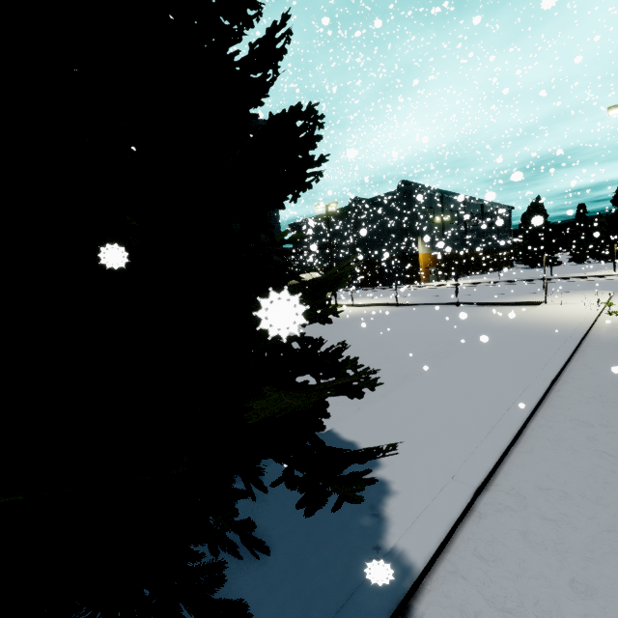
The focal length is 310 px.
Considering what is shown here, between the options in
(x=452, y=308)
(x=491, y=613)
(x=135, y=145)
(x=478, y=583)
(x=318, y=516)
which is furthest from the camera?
(x=452, y=308)

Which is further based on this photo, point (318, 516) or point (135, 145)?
point (135, 145)

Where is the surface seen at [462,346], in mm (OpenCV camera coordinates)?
(5986, 1454, 12086)

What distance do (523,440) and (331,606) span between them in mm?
4481

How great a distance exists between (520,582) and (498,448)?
2.24 m

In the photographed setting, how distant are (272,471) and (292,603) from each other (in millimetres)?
2194

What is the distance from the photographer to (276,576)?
3322mm

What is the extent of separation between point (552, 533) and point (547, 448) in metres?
1.98

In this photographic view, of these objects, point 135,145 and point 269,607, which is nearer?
point 269,607

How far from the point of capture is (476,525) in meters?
3.87

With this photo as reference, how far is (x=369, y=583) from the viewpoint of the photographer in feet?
10.2

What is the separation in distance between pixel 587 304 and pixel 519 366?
12.5 metres

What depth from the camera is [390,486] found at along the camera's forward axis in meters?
4.53

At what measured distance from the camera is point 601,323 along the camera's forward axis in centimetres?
1329

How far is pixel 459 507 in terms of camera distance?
3.96 meters

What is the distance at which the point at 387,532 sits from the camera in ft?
12.3

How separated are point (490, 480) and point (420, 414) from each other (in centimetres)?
201

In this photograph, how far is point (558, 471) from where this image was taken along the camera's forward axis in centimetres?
466

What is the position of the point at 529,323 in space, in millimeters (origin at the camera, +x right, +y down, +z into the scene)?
(10075, 639, 14109)

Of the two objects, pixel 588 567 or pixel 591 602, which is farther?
pixel 588 567

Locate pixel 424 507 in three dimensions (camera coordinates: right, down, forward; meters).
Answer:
(1.51, 2.60, 4.05)

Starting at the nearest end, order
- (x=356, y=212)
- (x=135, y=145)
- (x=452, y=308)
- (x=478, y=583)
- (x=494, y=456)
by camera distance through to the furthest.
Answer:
(x=478, y=583) < (x=135, y=145) < (x=494, y=456) < (x=452, y=308) < (x=356, y=212)

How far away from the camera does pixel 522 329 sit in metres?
13.0
